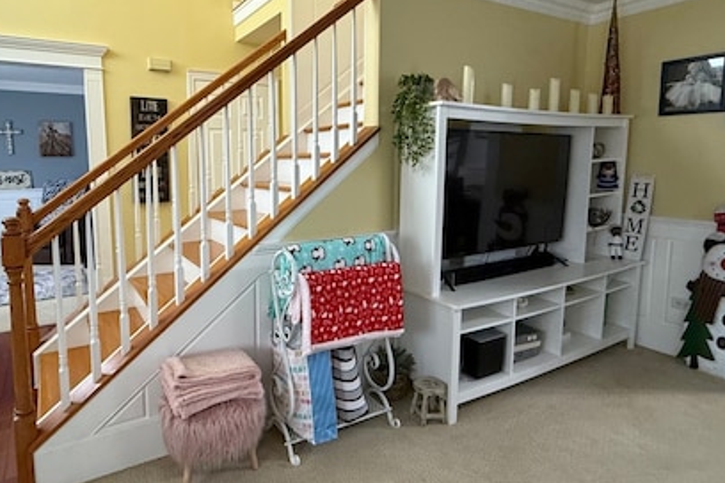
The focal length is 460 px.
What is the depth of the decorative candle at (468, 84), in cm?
261.0
